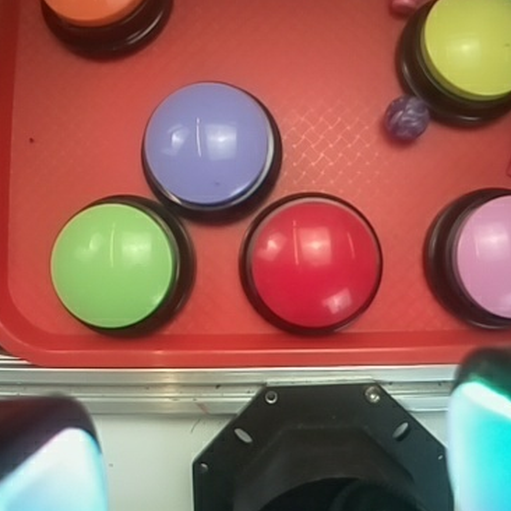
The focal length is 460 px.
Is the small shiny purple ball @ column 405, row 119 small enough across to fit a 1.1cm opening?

No

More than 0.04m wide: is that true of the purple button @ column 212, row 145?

Yes

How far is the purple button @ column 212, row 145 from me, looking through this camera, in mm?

Roughly 260mm

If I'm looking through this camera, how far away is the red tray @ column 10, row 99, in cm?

Roughly 29.3cm

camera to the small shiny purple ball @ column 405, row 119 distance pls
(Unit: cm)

Roughly 27.0cm

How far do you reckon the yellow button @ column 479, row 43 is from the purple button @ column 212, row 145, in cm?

Roughly 16.5cm

